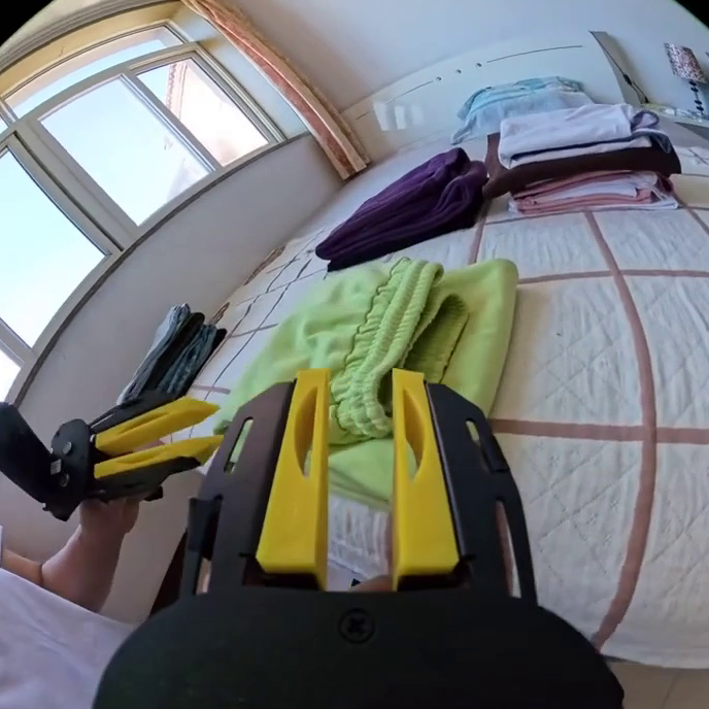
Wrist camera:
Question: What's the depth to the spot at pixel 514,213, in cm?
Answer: 45.1 cm

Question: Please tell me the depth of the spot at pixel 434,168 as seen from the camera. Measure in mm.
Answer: 528 mm

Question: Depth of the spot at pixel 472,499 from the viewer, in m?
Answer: 0.066 m

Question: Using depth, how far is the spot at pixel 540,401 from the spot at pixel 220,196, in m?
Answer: 1.696 m

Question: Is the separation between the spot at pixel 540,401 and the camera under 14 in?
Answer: yep

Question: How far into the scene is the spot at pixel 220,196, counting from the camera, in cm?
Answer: 135.9 cm

